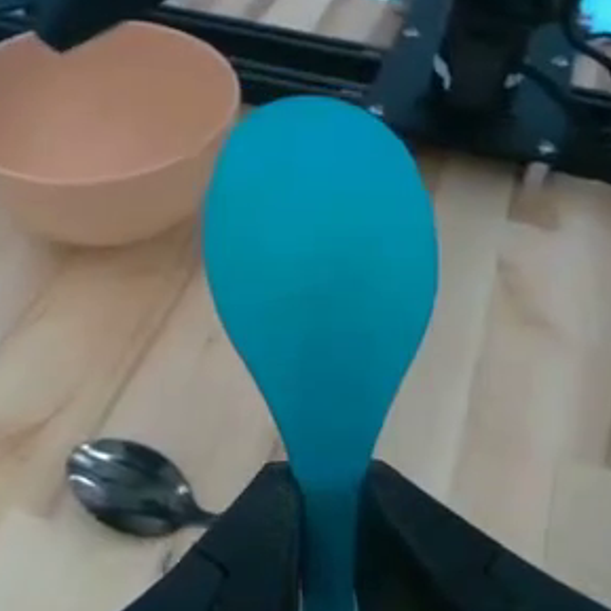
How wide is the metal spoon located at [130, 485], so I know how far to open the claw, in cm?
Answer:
That'd be about 3.6 centimetres.
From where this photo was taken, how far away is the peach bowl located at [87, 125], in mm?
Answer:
Depth: 413 millimetres.
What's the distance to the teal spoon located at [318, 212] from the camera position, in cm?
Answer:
10.4 centimetres or so.
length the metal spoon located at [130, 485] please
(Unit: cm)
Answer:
Best guess, 5.2 centimetres.
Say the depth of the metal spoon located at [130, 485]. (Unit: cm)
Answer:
The camera is 27.6 centimetres from the metal spoon located at [130, 485].
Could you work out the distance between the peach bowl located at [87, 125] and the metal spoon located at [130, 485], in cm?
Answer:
Approximately 24.4 centimetres.
